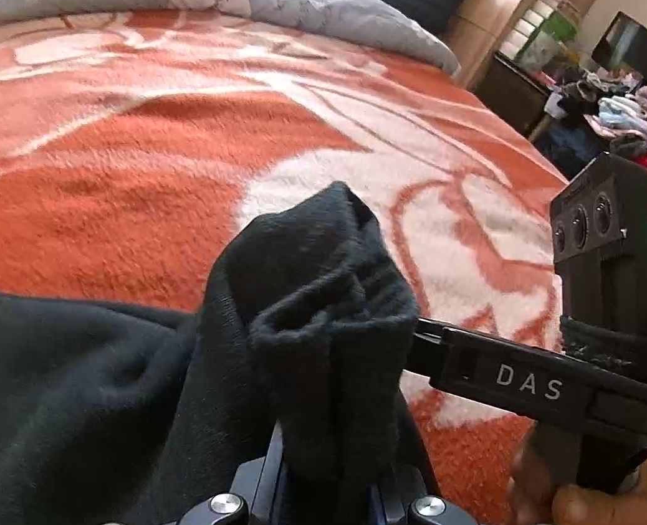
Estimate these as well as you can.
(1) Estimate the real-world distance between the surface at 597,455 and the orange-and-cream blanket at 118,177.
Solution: 372 mm.
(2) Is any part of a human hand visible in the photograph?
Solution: Yes, at the lower right.
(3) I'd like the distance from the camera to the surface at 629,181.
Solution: 103 mm.
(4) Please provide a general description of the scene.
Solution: A dark piece of fabric is bunched up between the jaws of a gripper, above a bed covered with a patterned orange-and-cream blanket. At the right, a hand is beside a black device whose arm bears the letters "DAS". A grey bedcover lies at the far edge of the bed, and assorted belongings are piled in the upper right background.
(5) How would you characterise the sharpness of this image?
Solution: The image is somewhat soft, with fine detail smoothed away, particularly in the cluttered background.
